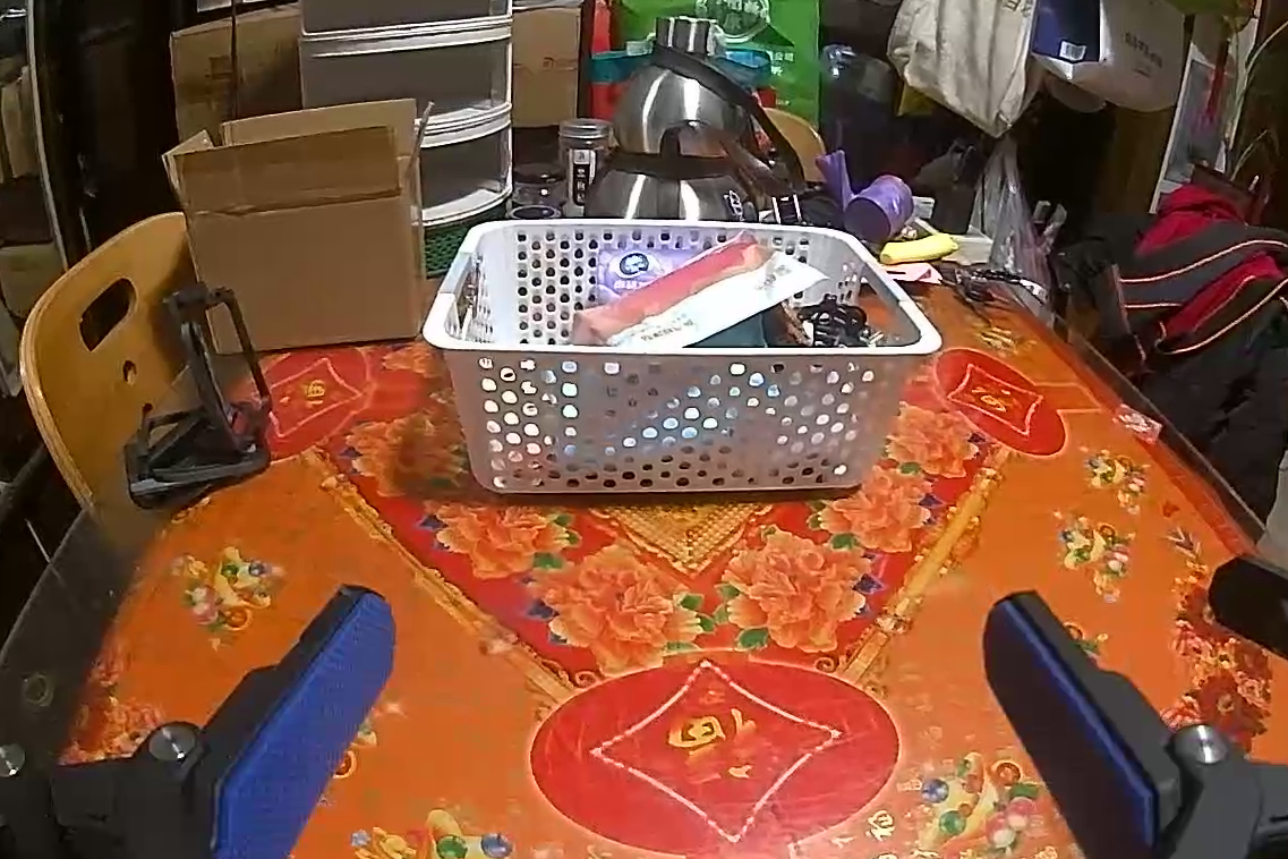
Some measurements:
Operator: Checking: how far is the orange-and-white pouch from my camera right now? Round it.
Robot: 43 cm.
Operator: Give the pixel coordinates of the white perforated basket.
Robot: [674, 427]
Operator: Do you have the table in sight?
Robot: Yep.
